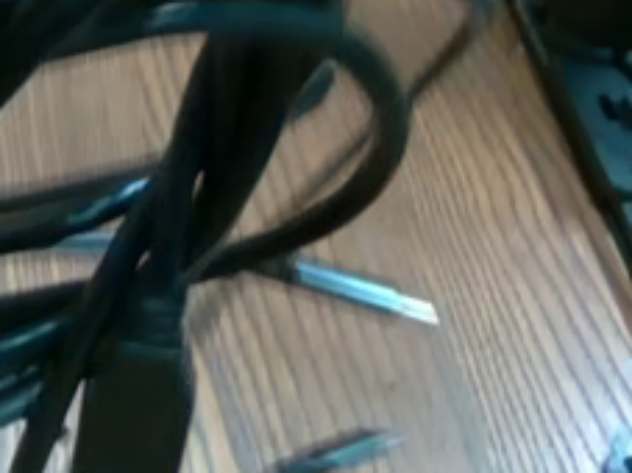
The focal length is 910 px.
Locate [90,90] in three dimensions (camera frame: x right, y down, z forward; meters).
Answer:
(-0.118, -0.076, 0.459)

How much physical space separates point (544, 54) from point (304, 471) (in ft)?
0.764

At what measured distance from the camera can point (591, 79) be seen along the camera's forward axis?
0.449m

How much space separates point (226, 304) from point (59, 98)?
144 millimetres

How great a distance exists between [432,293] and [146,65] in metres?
0.187

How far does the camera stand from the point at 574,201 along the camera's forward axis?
1.478 ft

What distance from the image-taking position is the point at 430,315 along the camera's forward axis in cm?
41.7

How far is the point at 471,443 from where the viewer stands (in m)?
0.393

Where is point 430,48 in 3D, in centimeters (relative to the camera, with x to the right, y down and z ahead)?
(5.8, -10.0, 48.7)

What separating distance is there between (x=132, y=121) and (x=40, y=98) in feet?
0.169

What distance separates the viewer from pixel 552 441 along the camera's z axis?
0.397 meters

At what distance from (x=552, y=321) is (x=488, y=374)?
3.9 cm

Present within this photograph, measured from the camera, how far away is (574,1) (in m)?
0.430

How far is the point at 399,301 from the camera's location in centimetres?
41.9

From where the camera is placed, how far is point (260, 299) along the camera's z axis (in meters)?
0.413

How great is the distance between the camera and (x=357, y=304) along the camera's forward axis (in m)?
0.416

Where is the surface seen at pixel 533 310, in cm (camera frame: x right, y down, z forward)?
(9.3, 3.1, 42.2)
